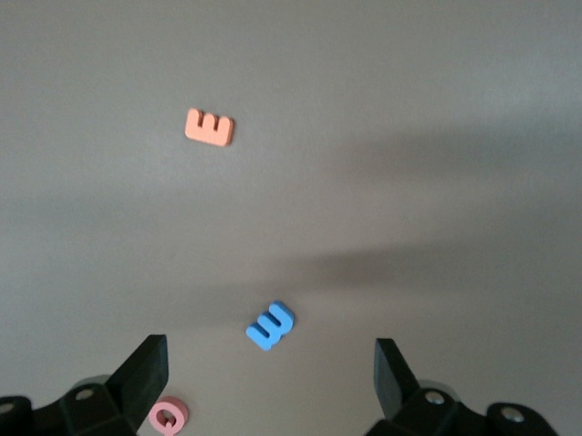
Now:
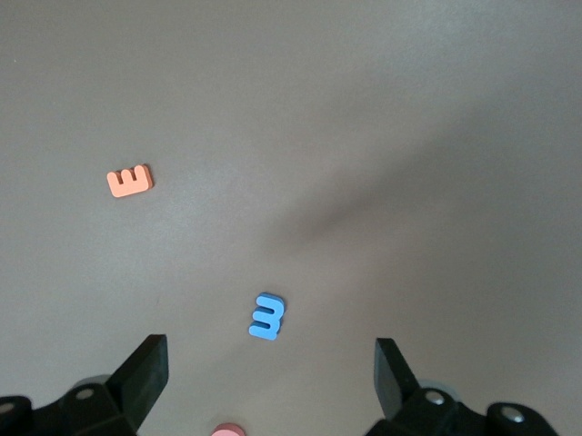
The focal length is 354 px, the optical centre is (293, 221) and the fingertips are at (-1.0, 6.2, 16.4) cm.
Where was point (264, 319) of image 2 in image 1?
[267, 326]
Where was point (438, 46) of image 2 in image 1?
out of view
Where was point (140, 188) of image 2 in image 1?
[215, 140]
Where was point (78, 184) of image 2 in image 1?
[156, 103]
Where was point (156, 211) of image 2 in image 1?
[219, 170]
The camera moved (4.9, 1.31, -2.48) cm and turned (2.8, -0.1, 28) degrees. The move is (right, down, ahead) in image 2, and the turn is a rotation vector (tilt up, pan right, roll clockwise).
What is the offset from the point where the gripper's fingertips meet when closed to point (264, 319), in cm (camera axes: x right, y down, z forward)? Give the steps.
In image 1: (267, 326)
Lens distortion: small
Corrected for the turn = (267, 326) rotated by (-2.8, 0.1, -28) degrees = (325, 344)
Shift in x = 325 - 264 = 61 px
Pixels from centre = 325 - 293 = 32 px
Depth = (focal length * move right - pixels from centre * move ahead) / shift = (354 * 4.9 - 32 * (-2.48)) / 61 = (1734.6 - (-79.36)) / 61 = 1813.96 / 61 = 29.7 cm
Right of the camera = (x - centre x) * depth / focal length = (264 - 293) * 29.7 / 354 = -2.4 cm
Down from the camera = (y - centre y) * depth / focal length = (319 - 221) * 29.7 / 354 = 8.2 cm
Offset = (right, down, depth) - fingertips = (-2.4, 8.2, 29.7) - (-1.0, 6.2, 16.4) = (-1.4, 2.0, 13.3) cm
Would the fingertips close on that exact spot? no
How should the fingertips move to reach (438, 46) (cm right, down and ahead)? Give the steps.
In image 1: out of view, so can't triangulate
Estimated depth ≈ 25.8 cm
Right of the camera ≈ 10.7 cm
Down from the camera ≈ -12.9 cm
Offset = (right, down, depth) - fingertips = (10.7, -12.9, 25.8) - (-1.0, 6.2, 16.4) = (11.7, -19.1, 9.4) cm
Would the fingertips close on that exact spot? no
